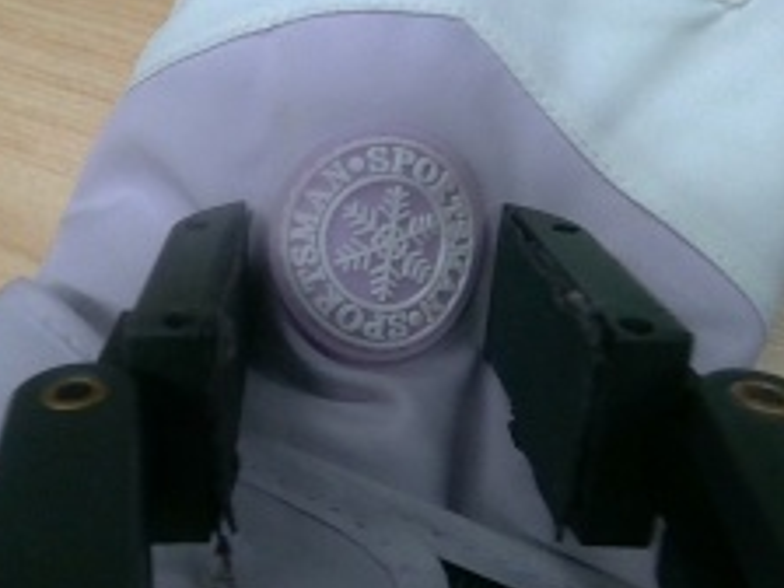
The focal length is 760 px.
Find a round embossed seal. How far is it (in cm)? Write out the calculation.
Pixel: (376, 229)
Opposite edges: (376, 138), (376, 358)
Span in the image = 358 - 138 = 220 px
Physical span ~ 2.7 cm
Depth = focal length * physical span / span in the image = 760 * 2.7 / 220 = 9.3 cm
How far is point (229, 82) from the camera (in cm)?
10.1
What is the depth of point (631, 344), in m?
0.069
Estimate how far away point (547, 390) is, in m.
0.080
